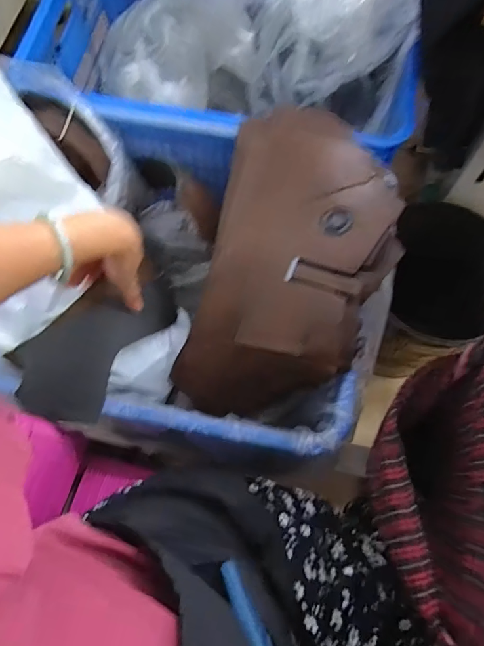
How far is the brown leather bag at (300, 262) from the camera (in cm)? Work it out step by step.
Endpoints: (324, 111), (238, 416)
Actual size ≈ 37.7 cm
Size in pixels = sqrt((324 - 238)^2 + (416 - 111)^2) = 317 px
Focal length ≈ 440 px
Depth = focal length * actual size / size in pixels = 440 * 37.7 / 317 = 52.3 cm
